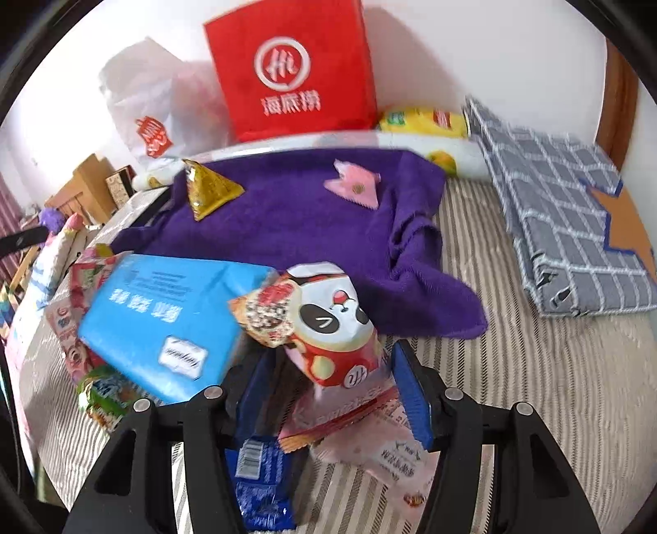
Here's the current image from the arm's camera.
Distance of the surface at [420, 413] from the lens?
roughly 2.8 in
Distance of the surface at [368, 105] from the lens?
roughly 11.3 in
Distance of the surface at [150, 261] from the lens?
roughly 5.7 in
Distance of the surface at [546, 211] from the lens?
roughly 6.2 in
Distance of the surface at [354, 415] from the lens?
roughly 4.3 in
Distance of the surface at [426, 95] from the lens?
roughly 12.7 in
